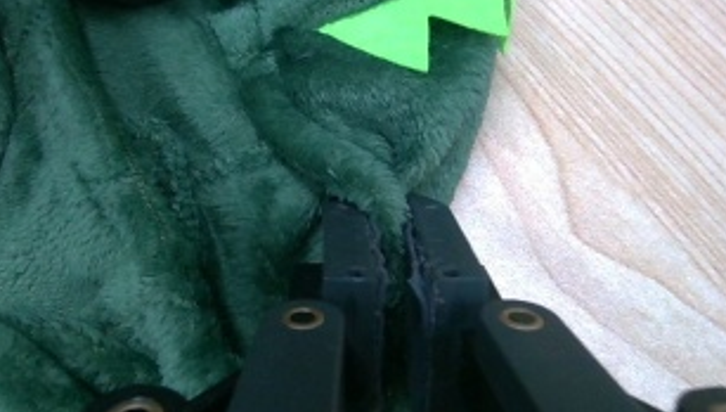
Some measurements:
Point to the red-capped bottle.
no red-capped bottle visible

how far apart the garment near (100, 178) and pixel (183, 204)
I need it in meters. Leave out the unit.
0.015

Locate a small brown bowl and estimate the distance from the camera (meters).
not found

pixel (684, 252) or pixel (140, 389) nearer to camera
pixel (140, 389)

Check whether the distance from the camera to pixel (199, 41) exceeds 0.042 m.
yes

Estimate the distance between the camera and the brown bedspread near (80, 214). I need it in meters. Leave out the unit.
not found

